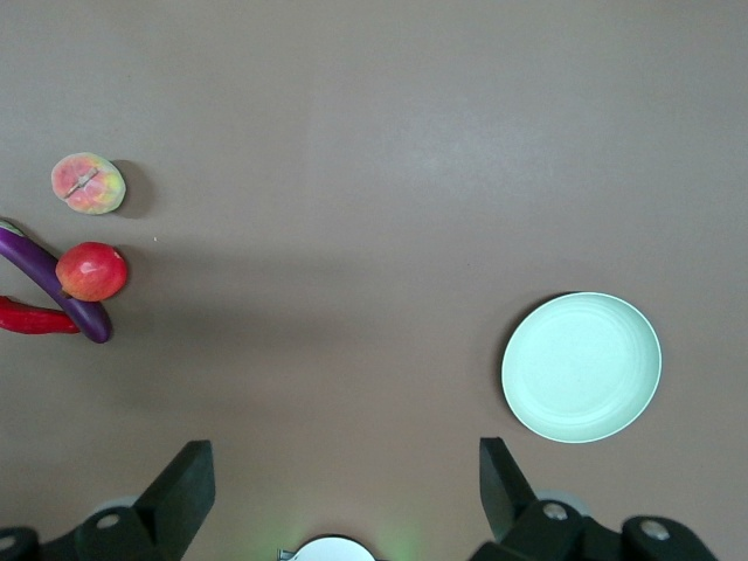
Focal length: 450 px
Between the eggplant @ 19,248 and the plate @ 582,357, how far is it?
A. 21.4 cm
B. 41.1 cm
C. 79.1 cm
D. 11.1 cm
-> C.
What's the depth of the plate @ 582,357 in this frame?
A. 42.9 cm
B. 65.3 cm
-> B.
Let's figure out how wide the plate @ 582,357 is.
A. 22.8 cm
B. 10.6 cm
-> A.
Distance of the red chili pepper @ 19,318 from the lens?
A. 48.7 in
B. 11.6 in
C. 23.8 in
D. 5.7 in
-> C.
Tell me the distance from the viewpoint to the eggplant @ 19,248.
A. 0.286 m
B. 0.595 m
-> B.
